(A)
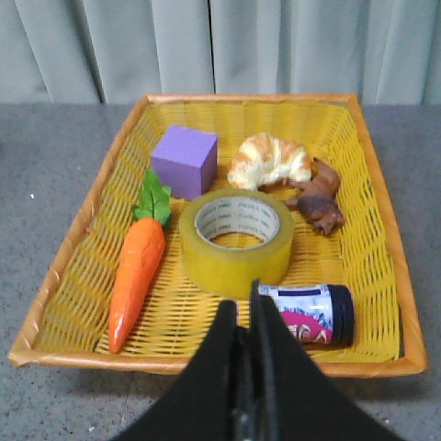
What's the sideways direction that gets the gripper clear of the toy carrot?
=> Right
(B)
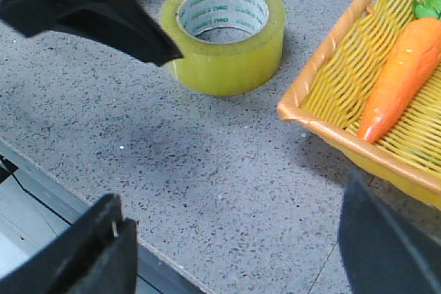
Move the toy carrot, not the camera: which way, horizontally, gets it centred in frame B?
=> Left
